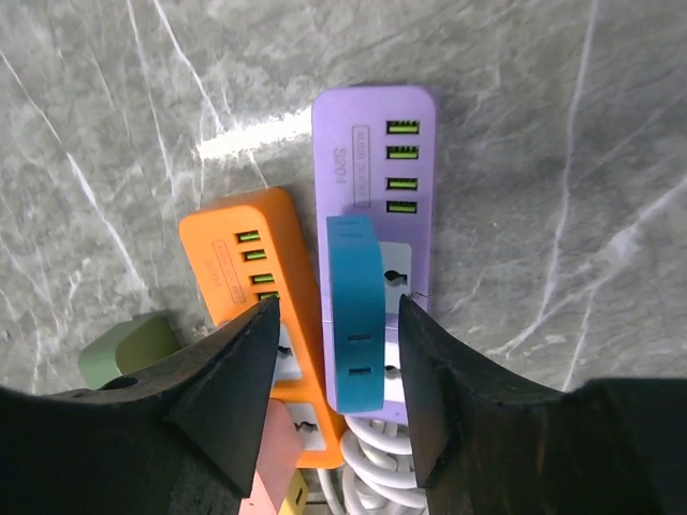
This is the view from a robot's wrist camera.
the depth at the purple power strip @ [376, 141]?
163mm.
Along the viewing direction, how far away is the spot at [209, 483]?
81mm.
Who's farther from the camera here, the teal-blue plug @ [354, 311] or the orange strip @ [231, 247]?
The orange strip.
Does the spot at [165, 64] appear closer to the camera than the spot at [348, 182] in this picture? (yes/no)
No.
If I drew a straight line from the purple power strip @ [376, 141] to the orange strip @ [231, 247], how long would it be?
85mm.
